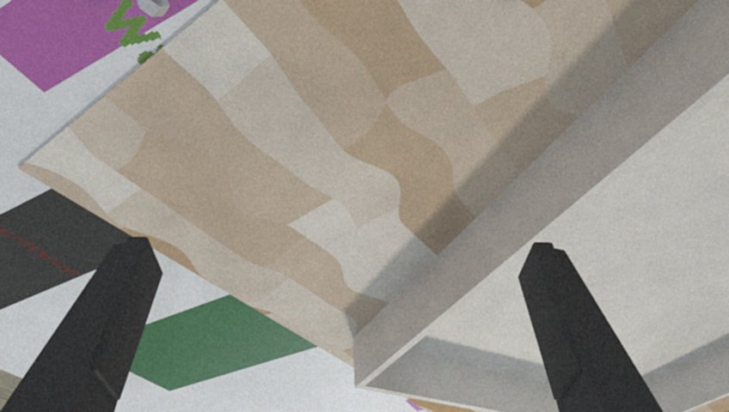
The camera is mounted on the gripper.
distance from camera to the surface at [96, 253]? Round it. Write numbers in words. nineteen centimetres
Between the tray at [613, 242] and the surface at [540, 39], what's closest to the camera? the surface at [540, 39]
Can you see whether the surface at [337, 145] or the surface at [675, 307] is farther from the camera? the surface at [675, 307]
Between the surface at [719, 82] and the tray at [613, 242], what's the distance? Round it. Write numbers in words. nine centimetres
Distance between the surface at [540, 39] and the surface at [675, 307] please
Round it. Write numbers in words. eighteen centimetres
Between the surface at [669, 24] and the surface at [178, 325], which is nearer the lens? the surface at [669, 24]
